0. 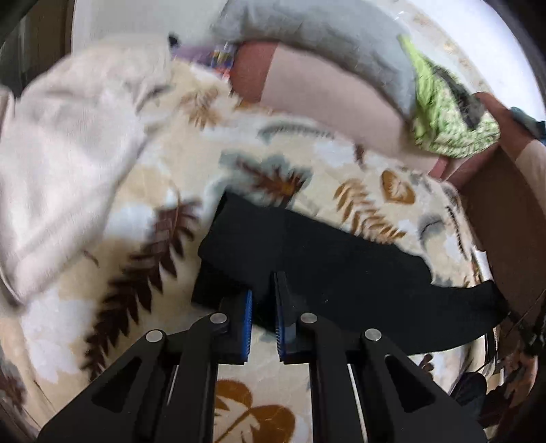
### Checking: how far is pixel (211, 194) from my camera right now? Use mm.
220

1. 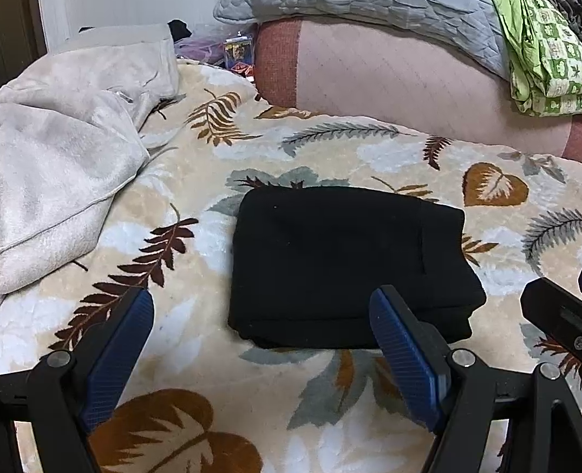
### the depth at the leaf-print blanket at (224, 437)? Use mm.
198

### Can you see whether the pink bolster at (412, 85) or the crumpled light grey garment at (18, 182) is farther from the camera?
pink bolster

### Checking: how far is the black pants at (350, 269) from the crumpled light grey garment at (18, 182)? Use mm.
308

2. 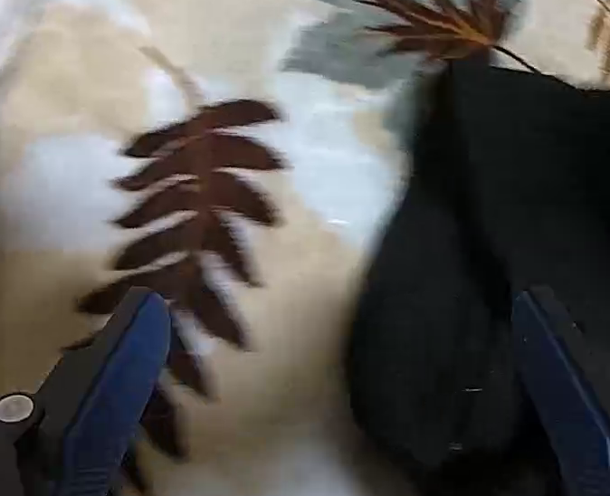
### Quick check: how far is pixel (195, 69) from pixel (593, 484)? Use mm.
188

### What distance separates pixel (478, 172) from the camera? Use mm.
189

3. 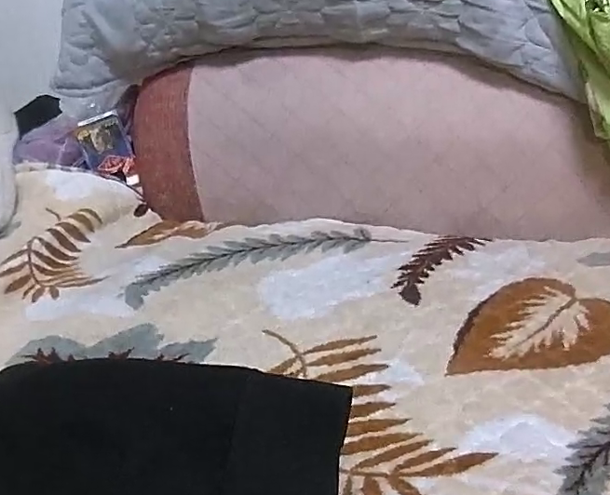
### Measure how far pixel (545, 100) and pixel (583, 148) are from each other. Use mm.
57

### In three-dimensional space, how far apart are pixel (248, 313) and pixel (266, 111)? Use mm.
257

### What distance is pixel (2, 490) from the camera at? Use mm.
225

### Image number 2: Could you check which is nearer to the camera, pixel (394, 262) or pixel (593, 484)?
pixel (593, 484)

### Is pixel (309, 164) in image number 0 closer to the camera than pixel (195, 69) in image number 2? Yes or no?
No.

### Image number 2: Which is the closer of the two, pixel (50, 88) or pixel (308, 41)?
pixel (50, 88)

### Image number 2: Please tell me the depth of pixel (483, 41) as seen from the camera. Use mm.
252

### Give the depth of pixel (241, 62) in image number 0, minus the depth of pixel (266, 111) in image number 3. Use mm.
-187

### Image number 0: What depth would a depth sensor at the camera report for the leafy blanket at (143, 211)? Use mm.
193

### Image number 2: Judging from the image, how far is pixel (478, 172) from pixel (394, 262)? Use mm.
46

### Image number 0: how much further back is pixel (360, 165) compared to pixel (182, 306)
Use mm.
250

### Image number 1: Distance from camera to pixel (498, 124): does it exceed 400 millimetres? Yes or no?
Yes.

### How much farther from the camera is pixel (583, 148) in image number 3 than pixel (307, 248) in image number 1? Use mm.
248

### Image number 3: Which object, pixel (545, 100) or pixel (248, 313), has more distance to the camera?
pixel (545, 100)

